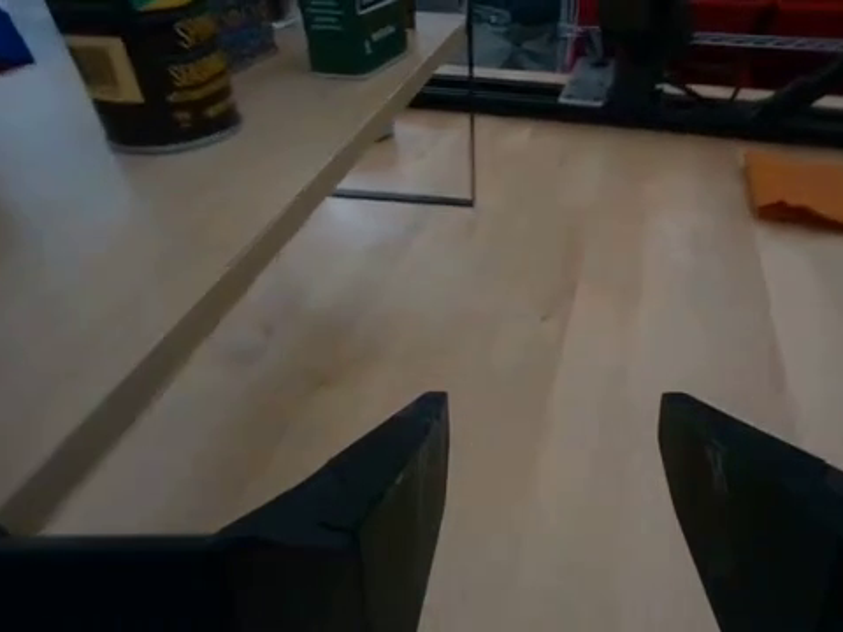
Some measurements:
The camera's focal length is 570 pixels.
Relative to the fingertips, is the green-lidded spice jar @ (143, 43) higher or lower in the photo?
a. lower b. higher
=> b.
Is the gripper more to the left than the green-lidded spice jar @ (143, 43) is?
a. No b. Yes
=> a.
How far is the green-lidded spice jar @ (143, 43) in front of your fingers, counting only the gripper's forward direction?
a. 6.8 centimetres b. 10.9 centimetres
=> b.
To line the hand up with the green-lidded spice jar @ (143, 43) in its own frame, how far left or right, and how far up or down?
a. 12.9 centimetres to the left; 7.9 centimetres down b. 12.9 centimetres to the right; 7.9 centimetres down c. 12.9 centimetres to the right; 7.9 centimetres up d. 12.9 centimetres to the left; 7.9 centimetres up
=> d.
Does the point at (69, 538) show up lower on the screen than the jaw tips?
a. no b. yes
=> b.
